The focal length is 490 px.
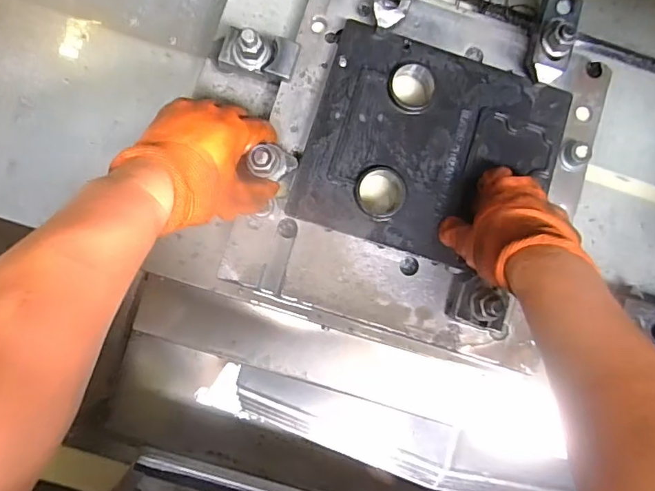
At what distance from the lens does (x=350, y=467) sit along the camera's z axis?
969 millimetres

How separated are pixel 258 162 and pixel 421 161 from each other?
16.5 cm

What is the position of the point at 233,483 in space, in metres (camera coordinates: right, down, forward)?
(-0.150, 0.383, 0.835)

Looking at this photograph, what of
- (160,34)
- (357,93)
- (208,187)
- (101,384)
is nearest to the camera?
(208,187)

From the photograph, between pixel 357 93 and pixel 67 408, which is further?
pixel 357 93

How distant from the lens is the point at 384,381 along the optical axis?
2.756 feet

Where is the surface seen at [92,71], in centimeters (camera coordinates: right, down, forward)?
(-28.0, -21.0, 58.5)

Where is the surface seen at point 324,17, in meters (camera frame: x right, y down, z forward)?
(-0.003, -0.246, 0.511)

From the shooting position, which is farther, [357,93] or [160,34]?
[160,34]

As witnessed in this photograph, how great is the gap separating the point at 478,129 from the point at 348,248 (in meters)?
0.18

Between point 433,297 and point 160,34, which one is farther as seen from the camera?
point 160,34

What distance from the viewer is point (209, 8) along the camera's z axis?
584 millimetres

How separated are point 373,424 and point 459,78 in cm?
55.4

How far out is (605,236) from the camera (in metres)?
0.54

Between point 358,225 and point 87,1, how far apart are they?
0.43m

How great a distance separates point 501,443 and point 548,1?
2.107 feet

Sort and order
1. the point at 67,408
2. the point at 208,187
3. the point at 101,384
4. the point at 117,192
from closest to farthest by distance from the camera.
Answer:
the point at 67,408 < the point at 117,192 < the point at 208,187 < the point at 101,384

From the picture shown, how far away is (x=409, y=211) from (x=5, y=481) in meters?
0.36

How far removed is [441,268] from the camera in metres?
0.50

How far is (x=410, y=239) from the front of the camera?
483mm

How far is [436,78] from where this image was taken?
492 millimetres

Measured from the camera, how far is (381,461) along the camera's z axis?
80.4 centimetres

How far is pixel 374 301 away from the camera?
505 millimetres
